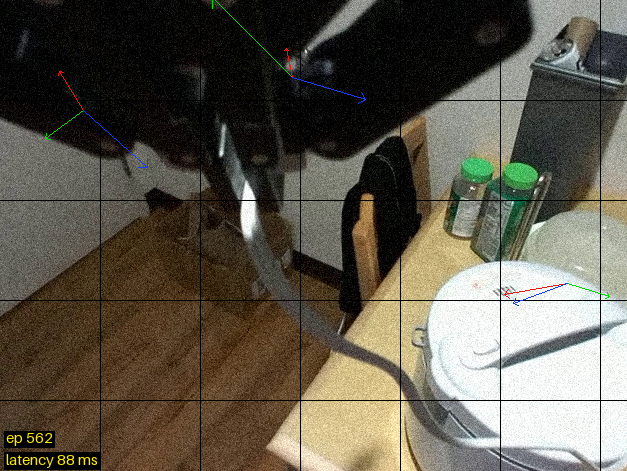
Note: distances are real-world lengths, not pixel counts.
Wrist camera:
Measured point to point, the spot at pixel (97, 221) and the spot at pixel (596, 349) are 80.3 inches apart.
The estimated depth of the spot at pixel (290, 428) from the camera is 29.0 inches.
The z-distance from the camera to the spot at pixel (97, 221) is 84.1 inches.
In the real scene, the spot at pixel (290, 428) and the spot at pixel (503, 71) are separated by 33.1 inches, point to point.
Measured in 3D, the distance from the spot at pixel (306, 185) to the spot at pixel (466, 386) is 50.4 inches.
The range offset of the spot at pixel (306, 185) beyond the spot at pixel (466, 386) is 48.1 inches.
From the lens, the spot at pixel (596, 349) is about 20.2 inches away.
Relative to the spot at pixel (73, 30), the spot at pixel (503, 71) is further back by 37.7 inches.
